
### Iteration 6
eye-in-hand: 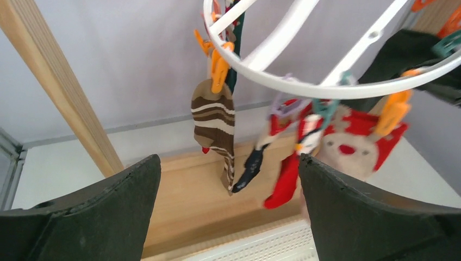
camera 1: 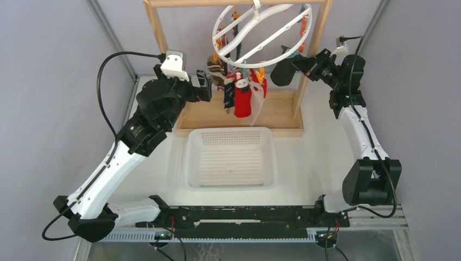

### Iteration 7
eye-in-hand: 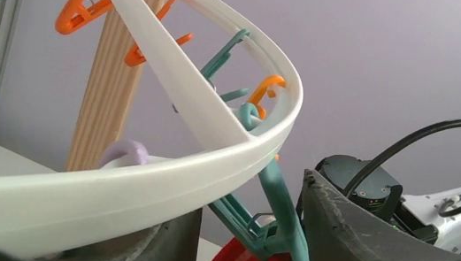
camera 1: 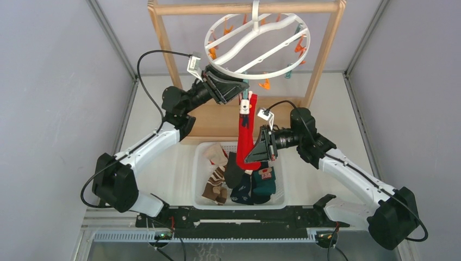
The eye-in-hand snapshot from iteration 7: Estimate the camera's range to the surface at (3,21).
29.3 inches

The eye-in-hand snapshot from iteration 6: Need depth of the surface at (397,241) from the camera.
2.4 inches

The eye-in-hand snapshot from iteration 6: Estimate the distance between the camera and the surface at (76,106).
10.2 inches

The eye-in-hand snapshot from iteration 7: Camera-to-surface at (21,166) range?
30.2 inches

